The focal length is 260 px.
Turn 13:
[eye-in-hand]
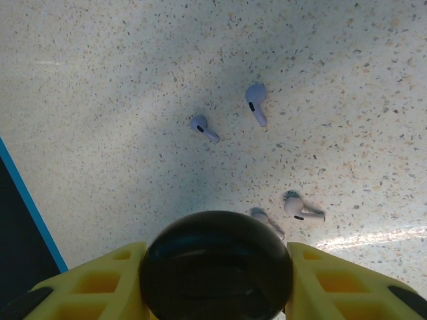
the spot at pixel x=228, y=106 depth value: 23 centimetres
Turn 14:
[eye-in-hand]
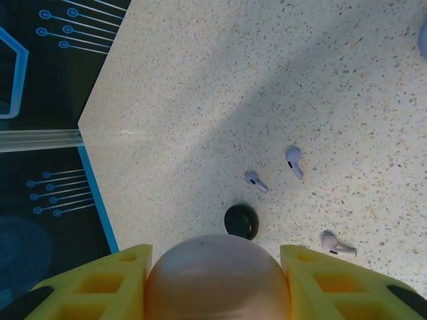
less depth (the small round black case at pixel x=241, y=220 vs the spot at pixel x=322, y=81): The spot at pixel x=322, y=81
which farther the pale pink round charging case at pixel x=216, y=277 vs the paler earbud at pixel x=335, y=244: The paler earbud
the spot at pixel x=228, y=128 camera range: 35 centimetres
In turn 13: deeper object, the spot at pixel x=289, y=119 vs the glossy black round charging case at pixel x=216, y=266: The spot at pixel x=289, y=119
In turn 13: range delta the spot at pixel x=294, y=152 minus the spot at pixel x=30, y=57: -17 centimetres
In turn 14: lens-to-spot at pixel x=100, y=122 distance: 63 centimetres
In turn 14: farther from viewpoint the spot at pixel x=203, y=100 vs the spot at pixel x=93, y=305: The spot at pixel x=203, y=100
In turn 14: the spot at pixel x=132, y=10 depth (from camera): 48 centimetres
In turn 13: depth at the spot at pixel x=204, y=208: 28 centimetres
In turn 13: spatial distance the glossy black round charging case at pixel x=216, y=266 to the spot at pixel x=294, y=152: 15 centimetres
